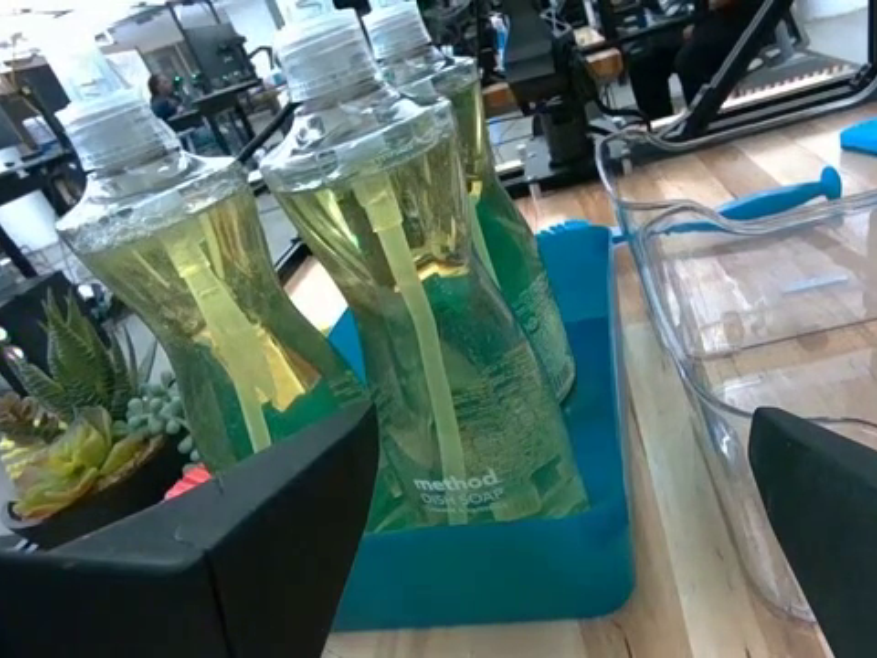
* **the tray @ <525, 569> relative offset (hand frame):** left 10 millimeters, down 110 millimeters and forward 90 millimeters
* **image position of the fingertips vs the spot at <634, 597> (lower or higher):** higher
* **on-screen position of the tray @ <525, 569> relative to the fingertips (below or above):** below
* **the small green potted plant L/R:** left
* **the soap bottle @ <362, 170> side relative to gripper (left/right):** left
